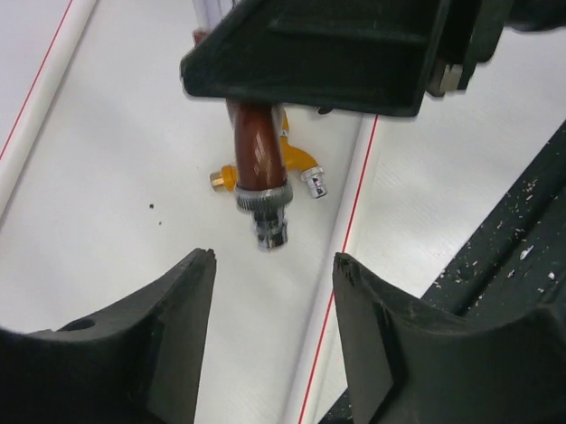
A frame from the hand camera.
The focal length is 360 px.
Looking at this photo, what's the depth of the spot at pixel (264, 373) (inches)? 13 in
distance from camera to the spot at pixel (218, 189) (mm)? 364 mm
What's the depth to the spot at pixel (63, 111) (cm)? 41 cm
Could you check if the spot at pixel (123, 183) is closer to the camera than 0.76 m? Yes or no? yes
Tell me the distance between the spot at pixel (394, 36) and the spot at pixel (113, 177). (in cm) 36 cm
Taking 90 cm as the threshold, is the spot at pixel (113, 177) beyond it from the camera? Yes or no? no
